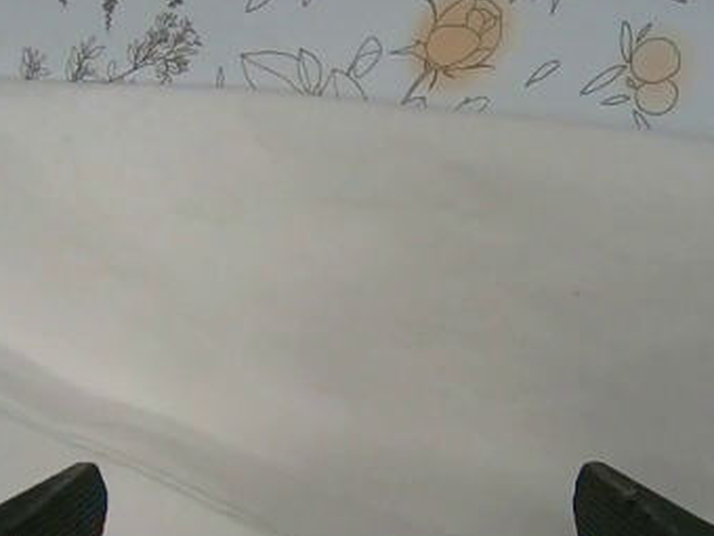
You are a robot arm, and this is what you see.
The forward distance from the fingertips along the approach axis to the fabric near column 341, row 343 is 6.3 centimetres.
